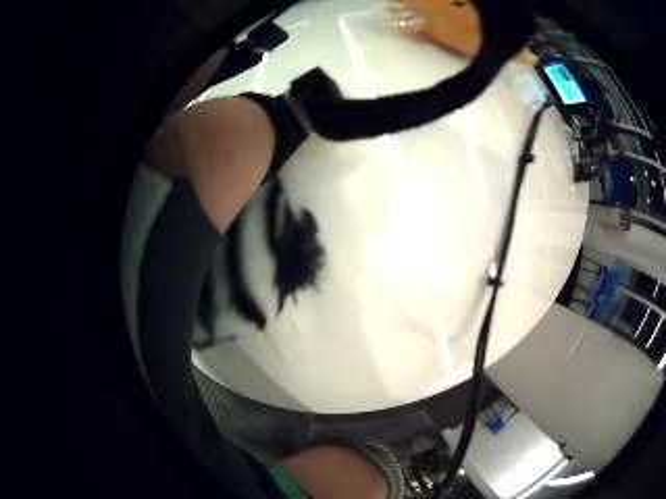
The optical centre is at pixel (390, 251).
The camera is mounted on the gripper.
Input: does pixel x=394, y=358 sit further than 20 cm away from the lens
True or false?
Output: False.
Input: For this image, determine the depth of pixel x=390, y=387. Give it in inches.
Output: 5.2 in.
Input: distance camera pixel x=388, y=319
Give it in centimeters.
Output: 11.5 cm.
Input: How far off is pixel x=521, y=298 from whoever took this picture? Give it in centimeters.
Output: 15.1 cm.
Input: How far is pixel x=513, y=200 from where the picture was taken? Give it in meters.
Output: 0.124 m.
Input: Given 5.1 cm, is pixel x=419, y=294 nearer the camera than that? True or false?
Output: False.
